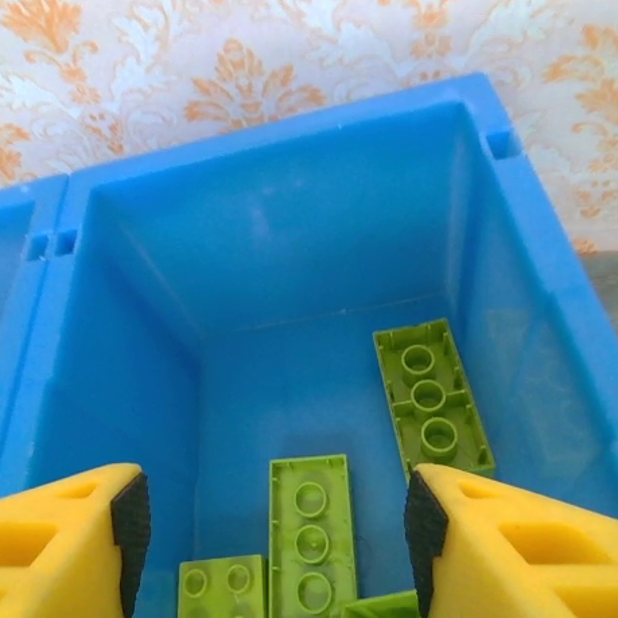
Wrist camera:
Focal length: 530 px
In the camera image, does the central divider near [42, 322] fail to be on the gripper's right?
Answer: yes
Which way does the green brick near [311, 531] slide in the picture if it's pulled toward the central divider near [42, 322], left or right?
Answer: left
